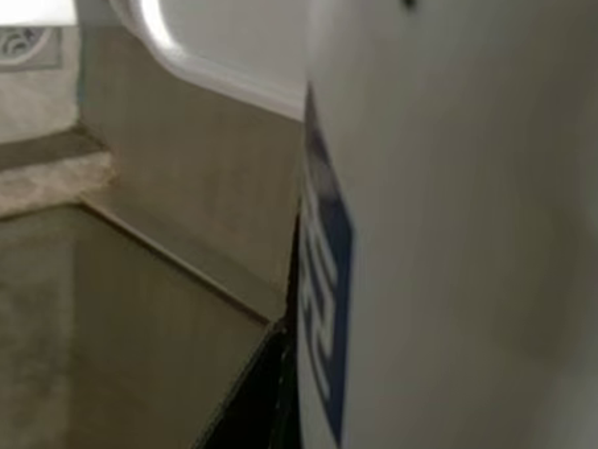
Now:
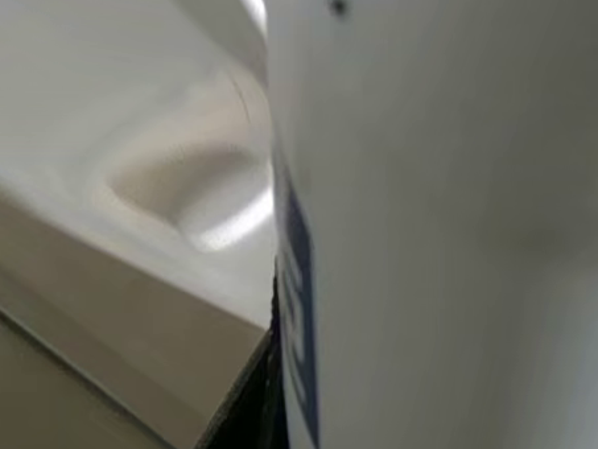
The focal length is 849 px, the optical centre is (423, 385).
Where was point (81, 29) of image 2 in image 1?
out of view
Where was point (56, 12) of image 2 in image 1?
out of view
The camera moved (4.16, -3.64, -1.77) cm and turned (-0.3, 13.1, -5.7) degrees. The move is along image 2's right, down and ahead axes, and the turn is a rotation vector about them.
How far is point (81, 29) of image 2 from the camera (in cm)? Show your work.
Match in image 1: out of view, so can't triangulate
Depth by eye ≈ 26.7 cm
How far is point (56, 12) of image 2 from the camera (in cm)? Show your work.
Match in image 1: out of view, so can't triangulate
Depth by eye ≈ 26.7 cm
